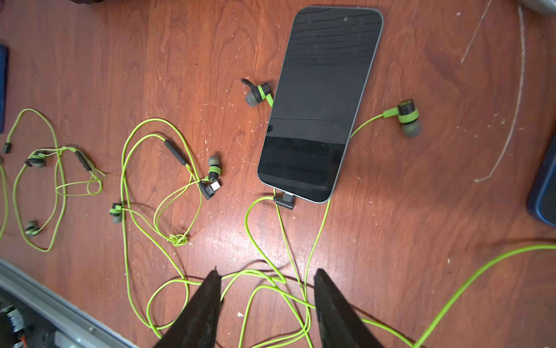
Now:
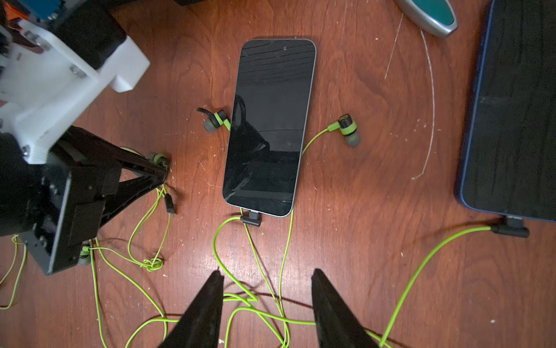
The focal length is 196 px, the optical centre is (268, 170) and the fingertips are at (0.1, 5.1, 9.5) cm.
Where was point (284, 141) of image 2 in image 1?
[331, 123]
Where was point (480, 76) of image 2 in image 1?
out of view
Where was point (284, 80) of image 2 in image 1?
[339, 55]
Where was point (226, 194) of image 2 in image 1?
[260, 172]
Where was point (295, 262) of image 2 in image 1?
[326, 251]
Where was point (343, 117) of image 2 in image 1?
[404, 103]
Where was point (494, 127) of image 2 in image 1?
out of view
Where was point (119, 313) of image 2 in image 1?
[145, 272]
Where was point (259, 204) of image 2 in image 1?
[295, 186]
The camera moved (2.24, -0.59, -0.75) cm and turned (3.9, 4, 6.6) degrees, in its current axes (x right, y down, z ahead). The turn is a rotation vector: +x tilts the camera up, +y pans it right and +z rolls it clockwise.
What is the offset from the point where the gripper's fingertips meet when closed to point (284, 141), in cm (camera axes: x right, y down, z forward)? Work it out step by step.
Same point in image 1: (331, 123)
Lens distortion: small
Without the rotation = (331, 123) rotated by (-3.9, -4, -6.6) degrees = (311, 132)
Shift in x = 311 - 284 = 27 px
Pixels from centre = 311 - 268 = 43 px
Depth = (focal length * move right - pixels from centre * move ahead) / shift = (196 * 2.24 - 43 * (-0.75)) / 27 = (439.04 - (-32.25)) / 27 = 471.29 / 27 = 17.5 cm
Right of the camera ≈ 1.4 cm
Down from the camera ≈ -2.4 cm
Offset = (right, down, depth) - fingertips = (1.4, -2.4, 17.5) - (0.1, 5.1, 9.5) = (1.3, -7.5, 8.0) cm
Would closing now pinch that exact spot? no
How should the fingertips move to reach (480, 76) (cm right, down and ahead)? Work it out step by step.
Same point in image 1: out of view, so can't triangulate
Estimated depth ≈ 13.5 cm
Right of the camera ≈ 14.7 cm
Down from the camera ≈ -6.0 cm
Offset = (right, down, depth) - fingertips = (14.7, -6.0, 13.5) - (0.1, 5.1, 9.5) = (14.6, -11.1, 4.0) cm
Would closing now pinch that exact spot? no
